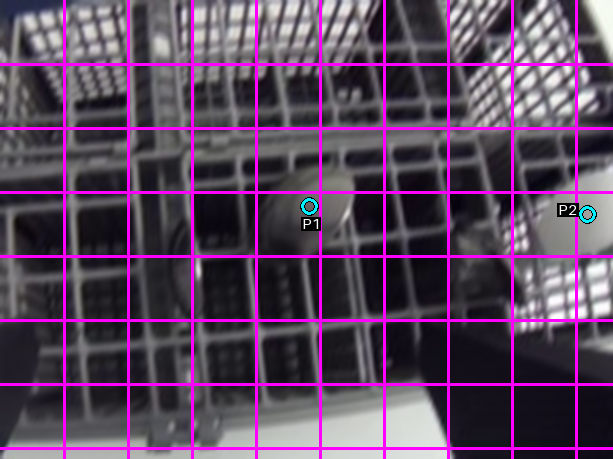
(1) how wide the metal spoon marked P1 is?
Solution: 0.8 inches
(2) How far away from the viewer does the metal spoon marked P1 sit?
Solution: 5.5 inches
